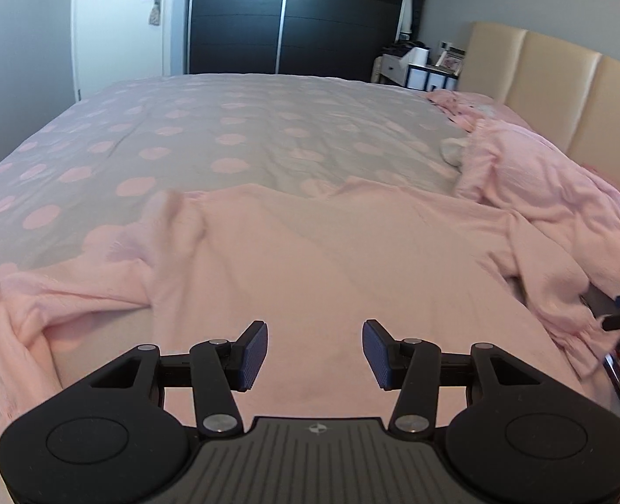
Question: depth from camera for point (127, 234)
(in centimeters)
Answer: about 40.1cm

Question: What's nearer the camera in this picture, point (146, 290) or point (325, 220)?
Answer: point (146, 290)

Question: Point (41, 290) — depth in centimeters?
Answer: about 30.0cm

